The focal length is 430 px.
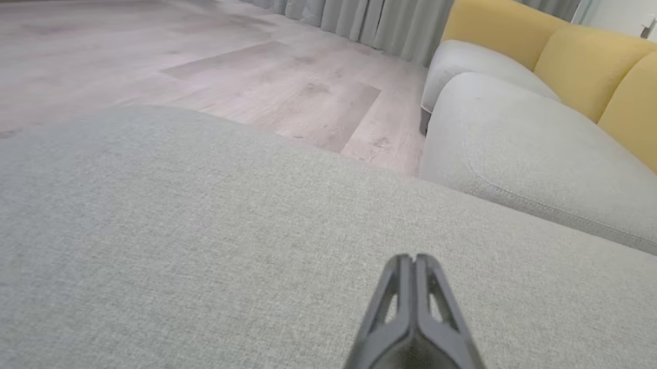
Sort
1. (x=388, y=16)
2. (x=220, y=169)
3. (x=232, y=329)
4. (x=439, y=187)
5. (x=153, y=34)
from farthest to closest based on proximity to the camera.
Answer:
(x=388, y=16) > (x=153, y=34) > (x=439, y=187) > (x=220, y=169) > (x=232, y=329)

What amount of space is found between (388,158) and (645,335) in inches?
49.84

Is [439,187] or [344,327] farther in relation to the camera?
[439,187]

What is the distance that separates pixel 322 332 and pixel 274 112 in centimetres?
143.9

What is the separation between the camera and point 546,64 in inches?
91.33

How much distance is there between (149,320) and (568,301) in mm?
269

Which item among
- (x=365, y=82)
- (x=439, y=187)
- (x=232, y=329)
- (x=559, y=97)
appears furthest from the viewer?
(x=365, y=82)

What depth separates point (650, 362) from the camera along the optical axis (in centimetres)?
23.7

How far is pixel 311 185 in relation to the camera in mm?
370

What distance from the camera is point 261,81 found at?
1.915m

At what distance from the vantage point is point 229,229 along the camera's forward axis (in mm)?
286

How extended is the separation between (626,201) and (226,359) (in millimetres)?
692

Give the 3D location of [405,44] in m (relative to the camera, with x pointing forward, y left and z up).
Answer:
(3.528, -0.627, 1.133)

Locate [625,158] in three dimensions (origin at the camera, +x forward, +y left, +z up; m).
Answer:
(0.887, -0.681, 0.068)

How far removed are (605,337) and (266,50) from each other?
2.368 metres

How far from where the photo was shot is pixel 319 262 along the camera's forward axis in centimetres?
27.1

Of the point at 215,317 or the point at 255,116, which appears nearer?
the point at 215,317

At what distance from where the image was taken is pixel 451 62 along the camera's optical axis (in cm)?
183.2

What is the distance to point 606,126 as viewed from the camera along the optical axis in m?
1.397

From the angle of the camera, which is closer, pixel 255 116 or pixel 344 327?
pixel 344 327

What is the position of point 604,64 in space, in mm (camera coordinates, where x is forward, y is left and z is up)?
(1575, -1090, 490)

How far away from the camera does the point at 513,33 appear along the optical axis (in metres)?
2.518

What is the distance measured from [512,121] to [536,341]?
74.2cm
